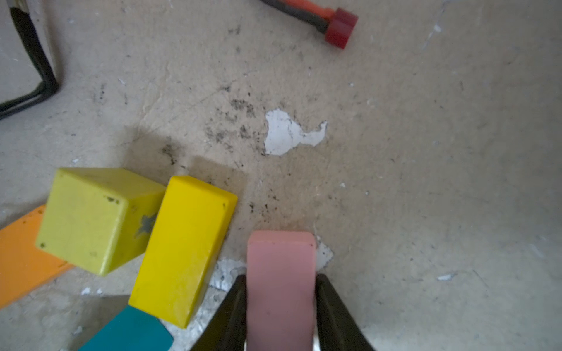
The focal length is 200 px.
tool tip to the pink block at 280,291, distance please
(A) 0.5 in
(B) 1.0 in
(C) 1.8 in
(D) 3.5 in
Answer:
A
